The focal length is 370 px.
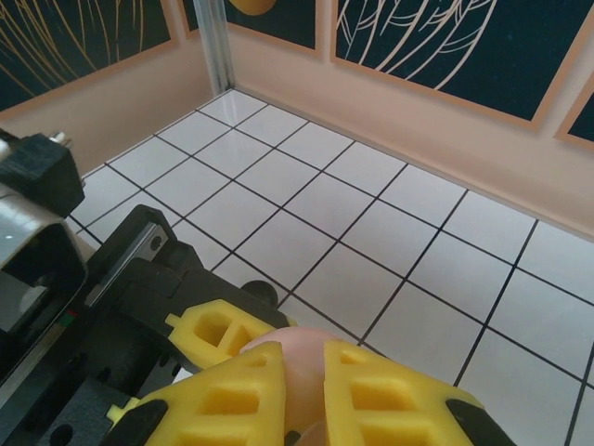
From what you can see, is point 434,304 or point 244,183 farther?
point 244,183

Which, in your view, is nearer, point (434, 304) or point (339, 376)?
point (339, 376)

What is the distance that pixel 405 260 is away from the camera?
46.8 centimetres

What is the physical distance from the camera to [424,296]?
0.433 m

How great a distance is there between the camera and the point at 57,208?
88 millimetres

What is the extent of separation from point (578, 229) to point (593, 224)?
0.71 inches

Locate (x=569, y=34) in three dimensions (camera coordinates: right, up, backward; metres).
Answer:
(0.294, 0.207, -0.392)

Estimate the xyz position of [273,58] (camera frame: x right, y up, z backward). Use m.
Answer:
(-0.044, 0.318, -0.690)

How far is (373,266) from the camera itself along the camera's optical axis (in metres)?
0.464

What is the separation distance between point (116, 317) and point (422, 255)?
16.39 inches

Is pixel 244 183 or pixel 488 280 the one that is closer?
pixel 488 280

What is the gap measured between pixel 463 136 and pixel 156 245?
516mm

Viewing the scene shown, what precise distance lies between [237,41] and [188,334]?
73.8 cm

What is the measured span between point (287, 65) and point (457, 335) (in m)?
0.540

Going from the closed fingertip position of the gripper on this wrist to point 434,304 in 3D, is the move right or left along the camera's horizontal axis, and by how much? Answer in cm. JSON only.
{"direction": "right", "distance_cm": 15.9}

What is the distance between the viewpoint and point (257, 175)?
22.99 inches

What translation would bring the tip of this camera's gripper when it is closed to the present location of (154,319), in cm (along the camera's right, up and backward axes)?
(-4.7, 0.5, -2.3)

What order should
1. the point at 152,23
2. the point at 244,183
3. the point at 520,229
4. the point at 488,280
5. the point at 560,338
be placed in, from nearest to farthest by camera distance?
the point at 560,338, the point at 488,280, the point at 520,229, the point at 244,183, the point at 152,23

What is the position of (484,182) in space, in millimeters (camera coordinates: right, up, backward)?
(288, 68, -558)

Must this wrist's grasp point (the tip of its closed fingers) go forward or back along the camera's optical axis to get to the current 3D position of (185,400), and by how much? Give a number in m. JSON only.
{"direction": "back", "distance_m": 0.029}

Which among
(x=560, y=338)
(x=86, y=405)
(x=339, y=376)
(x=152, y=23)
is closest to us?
(x=339, y=376)

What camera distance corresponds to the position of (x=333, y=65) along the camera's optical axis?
0.612 meters

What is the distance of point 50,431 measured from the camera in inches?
3.90

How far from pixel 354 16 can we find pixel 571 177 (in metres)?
0.374

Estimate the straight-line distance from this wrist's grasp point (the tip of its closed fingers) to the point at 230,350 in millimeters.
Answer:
33

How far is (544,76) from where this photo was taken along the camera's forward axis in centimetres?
42.9

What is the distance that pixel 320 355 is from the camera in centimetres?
9.3
